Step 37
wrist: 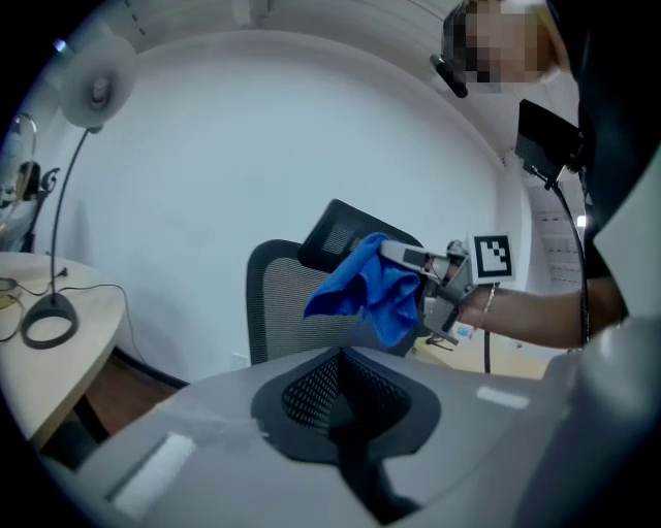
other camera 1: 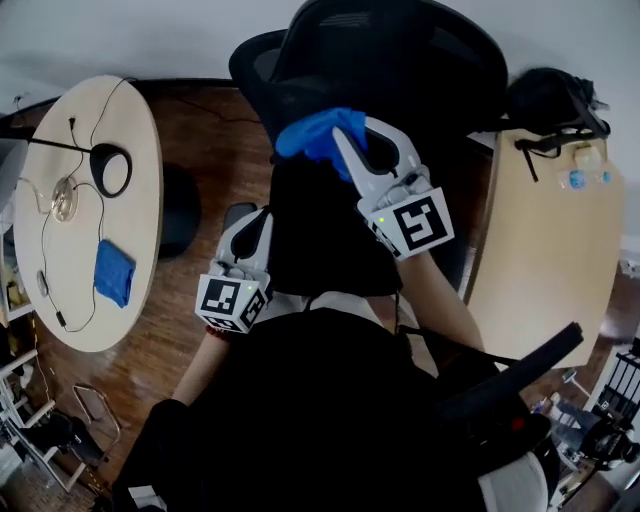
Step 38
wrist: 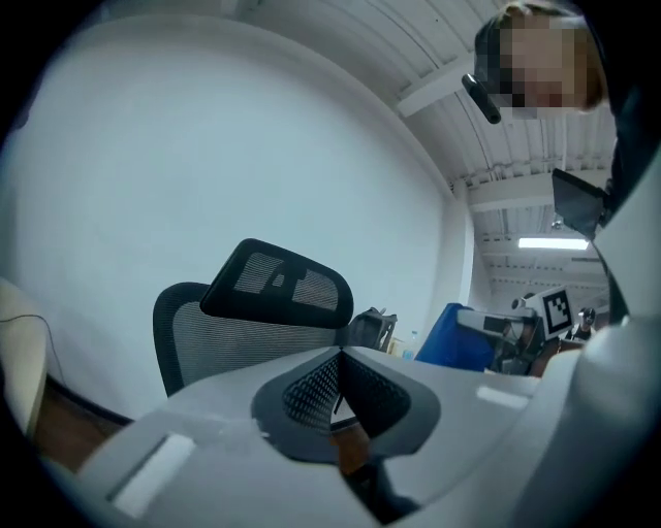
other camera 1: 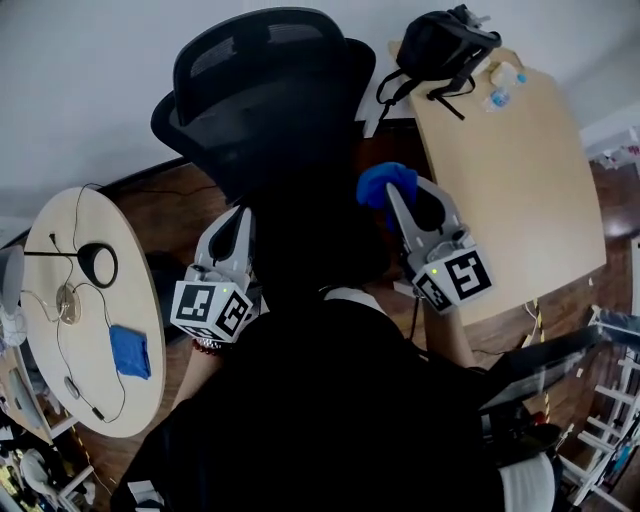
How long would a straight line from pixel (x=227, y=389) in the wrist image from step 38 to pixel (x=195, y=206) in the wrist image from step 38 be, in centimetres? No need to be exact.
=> About 68 centimeters
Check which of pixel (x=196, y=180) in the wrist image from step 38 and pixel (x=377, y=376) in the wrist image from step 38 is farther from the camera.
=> Pixel (x=196, y=180) in the wrist image from step 38
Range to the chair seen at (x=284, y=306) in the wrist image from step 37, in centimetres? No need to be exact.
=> About 33 centimeters
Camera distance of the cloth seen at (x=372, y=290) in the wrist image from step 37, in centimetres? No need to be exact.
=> About 24 centimeters
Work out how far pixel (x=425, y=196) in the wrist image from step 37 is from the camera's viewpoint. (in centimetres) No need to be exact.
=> About 80 centimeters
